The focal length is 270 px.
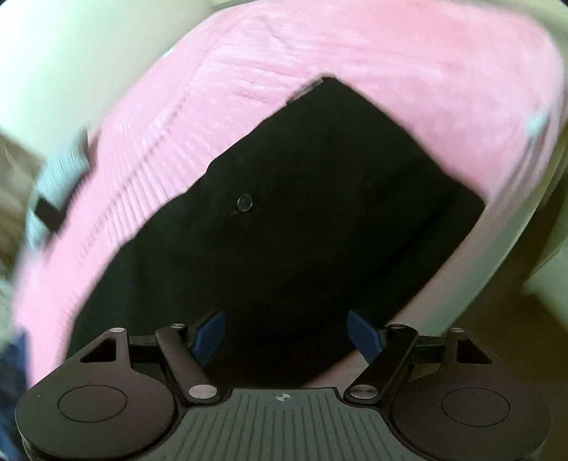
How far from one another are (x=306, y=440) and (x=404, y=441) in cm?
2.0

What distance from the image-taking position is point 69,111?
101.1 centimetres

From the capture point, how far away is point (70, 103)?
0.990 meters

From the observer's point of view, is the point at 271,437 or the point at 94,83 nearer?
the point at 271,437

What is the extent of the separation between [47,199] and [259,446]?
1052 mm

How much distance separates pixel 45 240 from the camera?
71.8cm

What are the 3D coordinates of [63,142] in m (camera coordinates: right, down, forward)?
(-1.213, -0.518, 1.089)

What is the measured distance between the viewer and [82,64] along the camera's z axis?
0.901 meters

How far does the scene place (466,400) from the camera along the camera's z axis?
4.4cm

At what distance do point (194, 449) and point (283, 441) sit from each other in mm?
17

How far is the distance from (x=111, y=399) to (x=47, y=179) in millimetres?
1050

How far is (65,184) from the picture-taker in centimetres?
69.9

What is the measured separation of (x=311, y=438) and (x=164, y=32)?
1.590 metres

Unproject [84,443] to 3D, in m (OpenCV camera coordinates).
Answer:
(-0.038, 0.040, 0.029)

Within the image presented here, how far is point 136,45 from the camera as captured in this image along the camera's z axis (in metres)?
1.008

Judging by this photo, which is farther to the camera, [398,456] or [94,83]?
[94,83]

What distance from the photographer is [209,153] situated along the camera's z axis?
0.381 metres

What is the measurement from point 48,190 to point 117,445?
1.040 metres

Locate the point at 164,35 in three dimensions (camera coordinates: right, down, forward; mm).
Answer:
(-603, -1027, 1049)

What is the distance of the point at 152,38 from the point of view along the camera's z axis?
3.370 ft
